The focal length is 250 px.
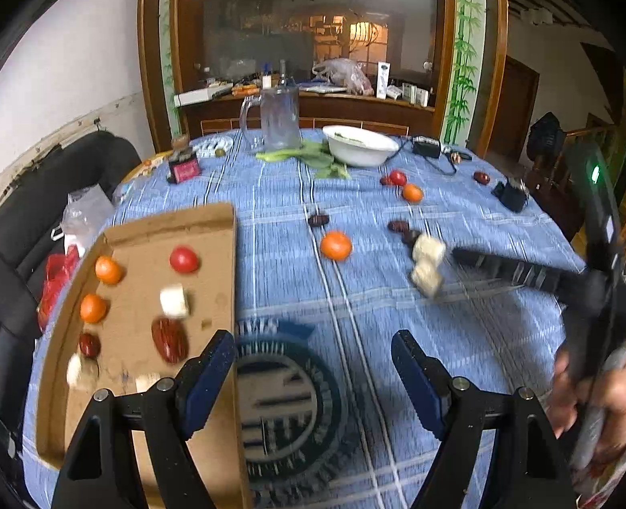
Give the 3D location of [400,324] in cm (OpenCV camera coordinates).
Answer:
(7.8, 6.2, 20.5)

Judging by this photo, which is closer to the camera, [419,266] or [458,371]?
[458,371]

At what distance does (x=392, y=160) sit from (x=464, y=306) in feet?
1.218

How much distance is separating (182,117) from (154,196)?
1.003m

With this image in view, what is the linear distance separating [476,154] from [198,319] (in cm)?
124.6

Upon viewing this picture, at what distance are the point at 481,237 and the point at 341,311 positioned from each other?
0.833ft

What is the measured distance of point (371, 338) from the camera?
196 mm

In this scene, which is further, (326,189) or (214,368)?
(326,189)

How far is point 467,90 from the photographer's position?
806 millimetres

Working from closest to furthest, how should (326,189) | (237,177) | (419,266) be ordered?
1. (419,266)
2. (326,189)
3. (237,177)

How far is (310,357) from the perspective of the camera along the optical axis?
18.4 cm

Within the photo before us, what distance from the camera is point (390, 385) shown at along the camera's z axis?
16.4 centimetres

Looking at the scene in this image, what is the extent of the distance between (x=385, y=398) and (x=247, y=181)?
37.2cm

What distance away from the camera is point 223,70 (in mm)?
995

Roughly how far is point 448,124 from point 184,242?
4.057 ft

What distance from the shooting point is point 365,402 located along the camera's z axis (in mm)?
155

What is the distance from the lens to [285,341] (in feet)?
0.637

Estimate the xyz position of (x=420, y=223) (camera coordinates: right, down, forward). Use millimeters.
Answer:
(151, -45, 322)

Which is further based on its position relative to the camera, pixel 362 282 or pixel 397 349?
pixel 362 282

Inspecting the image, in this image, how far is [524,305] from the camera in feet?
0.703

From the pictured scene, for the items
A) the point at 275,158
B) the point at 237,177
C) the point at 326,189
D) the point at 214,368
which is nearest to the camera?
the point at 214,368

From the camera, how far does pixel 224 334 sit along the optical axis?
0.348 ft

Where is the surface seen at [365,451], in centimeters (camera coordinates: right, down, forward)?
(3.6, 13.4, 12.7)
